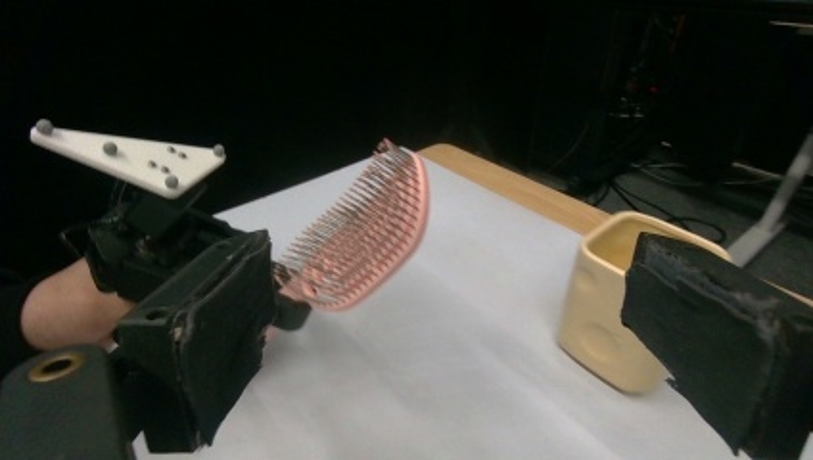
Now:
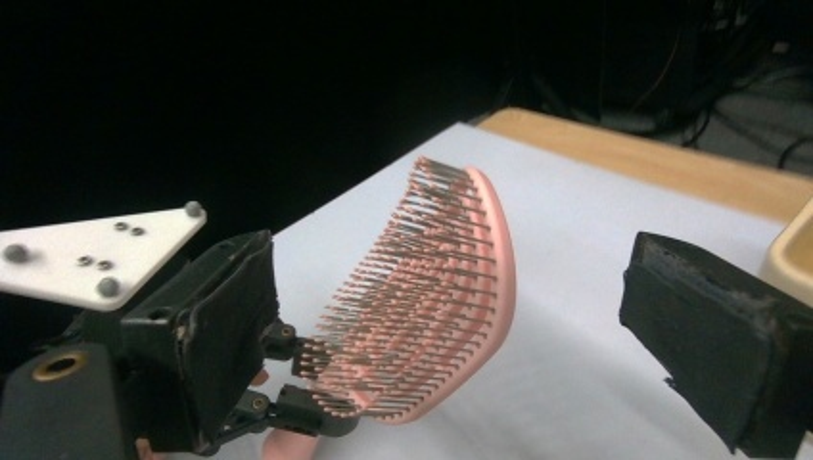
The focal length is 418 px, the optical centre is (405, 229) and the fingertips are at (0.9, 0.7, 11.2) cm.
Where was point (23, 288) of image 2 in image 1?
[117, 171]
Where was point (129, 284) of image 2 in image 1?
[182, 186]
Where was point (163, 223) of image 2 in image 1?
[198, 155]
